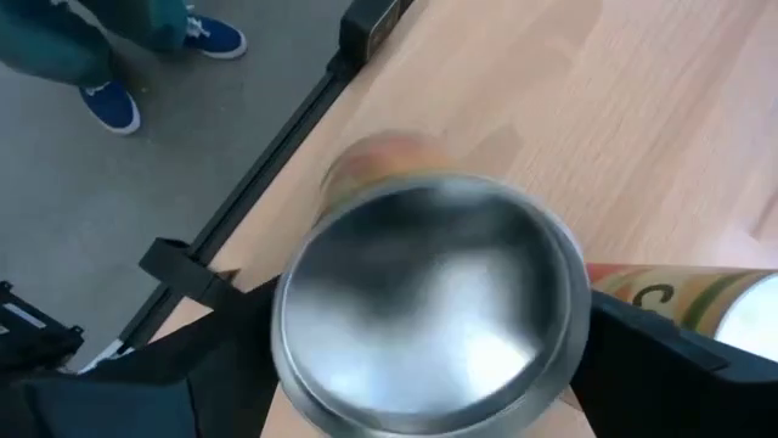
| the metal cup at column 286, row 323 side-to-side offset from the fingertips (cm; count right as positive) | -3.0 |
| the white-topped can at column 681, row 292 lateral offset from jaws (cm; positive means right) | +8.0 |
| the white-topped can at column 681, row 292 forward distance from tips along the approach axis (cm) | 1.0 |
| the white-topped can at column 681, row 292 vertical alignment error from the gripper's centerline, hand camera (cm; positive means up) | -0.7 |
